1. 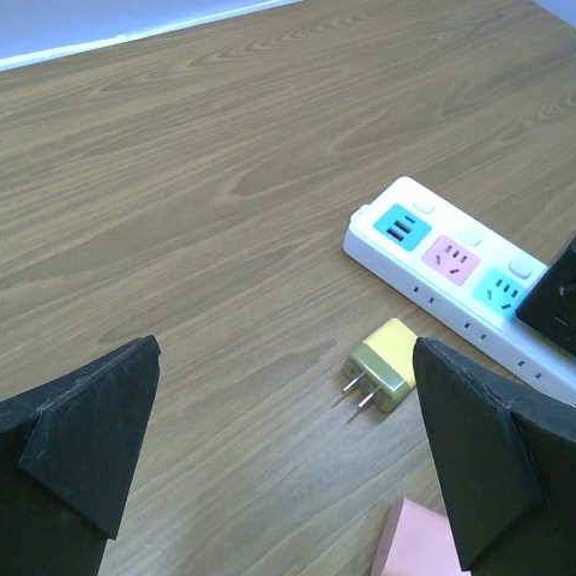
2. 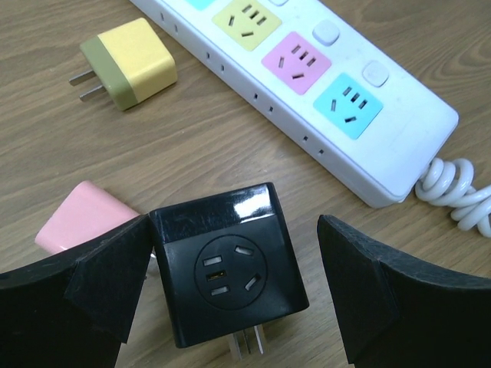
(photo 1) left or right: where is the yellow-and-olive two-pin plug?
Right
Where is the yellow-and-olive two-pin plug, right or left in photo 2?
Left
